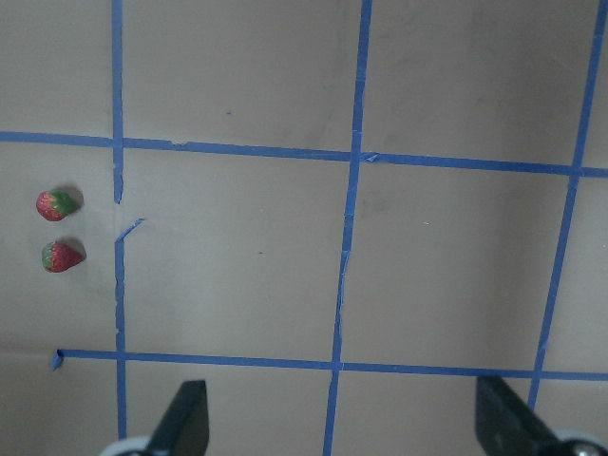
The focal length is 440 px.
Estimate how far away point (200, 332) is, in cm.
49.1
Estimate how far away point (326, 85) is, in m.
0.440
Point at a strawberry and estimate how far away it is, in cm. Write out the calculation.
Position in the image: (60, 256)
Endpoints: (54, 243), (67, 268)
Apparent size = sqrt((67 - 54)^2 + (268 - 243)^2) = 28 px
True size ≈ 2.9 cm
Depth = focal length * true size / apparent size = 440 * 2.9 / 28 = 45.6 cm
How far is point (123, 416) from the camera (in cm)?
51.1
